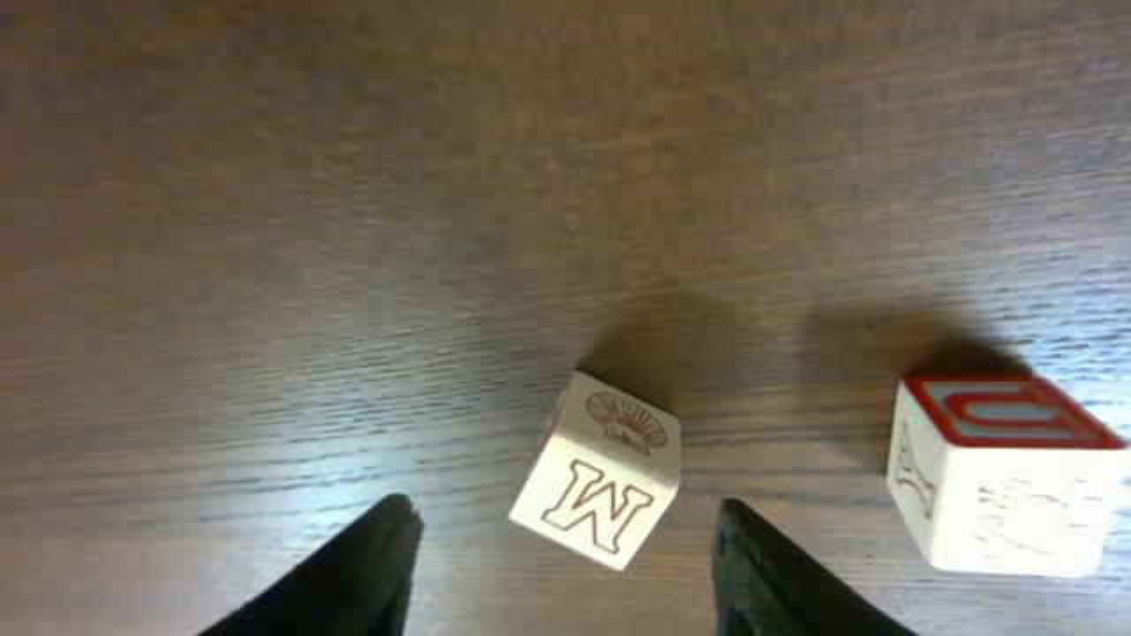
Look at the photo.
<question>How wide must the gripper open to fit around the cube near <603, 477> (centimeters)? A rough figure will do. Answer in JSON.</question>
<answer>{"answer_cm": 3}</answer>
